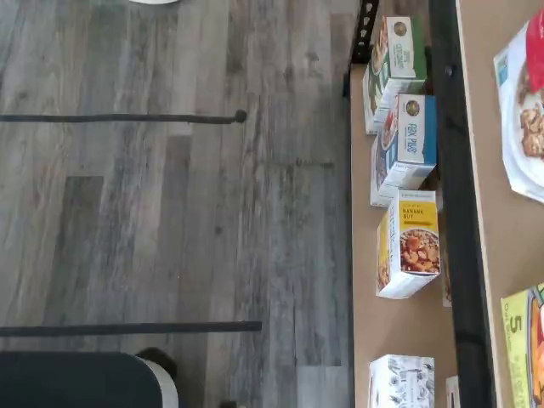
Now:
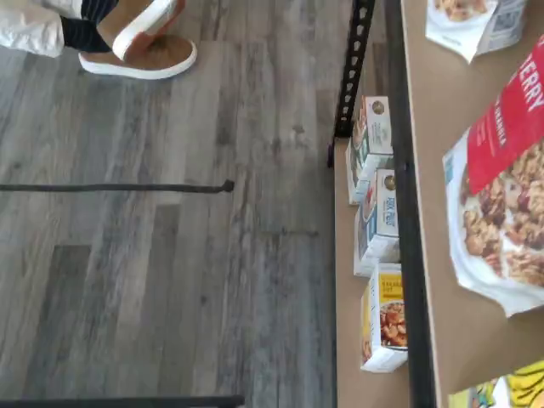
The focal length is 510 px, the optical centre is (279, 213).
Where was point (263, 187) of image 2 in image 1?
[276, 117]
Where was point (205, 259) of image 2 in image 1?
[218, 191]
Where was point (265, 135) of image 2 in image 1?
[277, 63]
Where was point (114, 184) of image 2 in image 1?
[123, 115]
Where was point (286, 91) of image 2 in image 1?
[299, 15]
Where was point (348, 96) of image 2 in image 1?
[367, 18]
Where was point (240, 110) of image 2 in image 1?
[251, 35]
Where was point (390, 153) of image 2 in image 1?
[412, 77]
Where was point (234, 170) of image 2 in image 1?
[245, 100]
